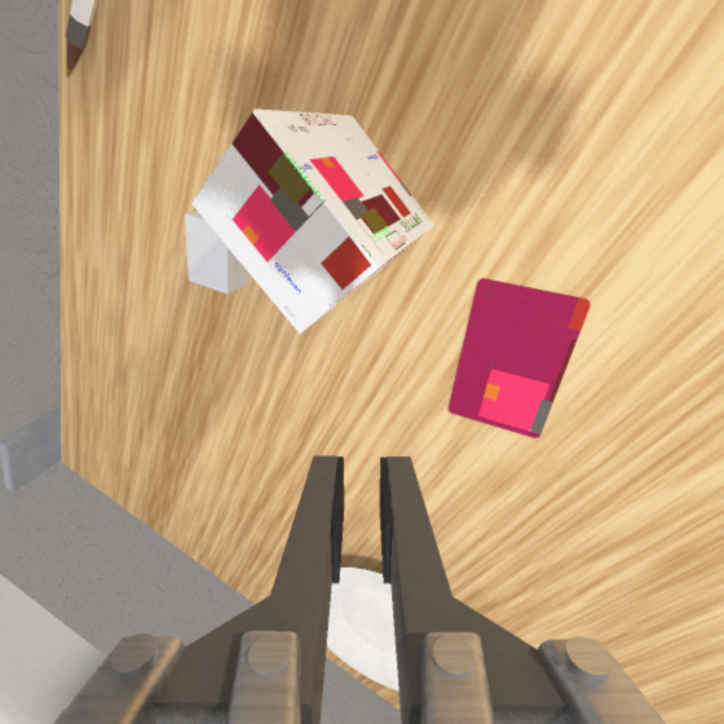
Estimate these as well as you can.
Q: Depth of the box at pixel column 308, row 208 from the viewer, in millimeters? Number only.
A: 147
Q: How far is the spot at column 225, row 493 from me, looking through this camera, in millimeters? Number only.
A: 394
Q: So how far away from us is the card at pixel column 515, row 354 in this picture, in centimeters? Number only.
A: 22.8
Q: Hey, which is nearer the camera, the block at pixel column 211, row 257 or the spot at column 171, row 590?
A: block at pixel column 211, row 257
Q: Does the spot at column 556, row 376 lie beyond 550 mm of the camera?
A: no
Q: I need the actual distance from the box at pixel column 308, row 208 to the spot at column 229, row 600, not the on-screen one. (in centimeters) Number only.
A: 248.6
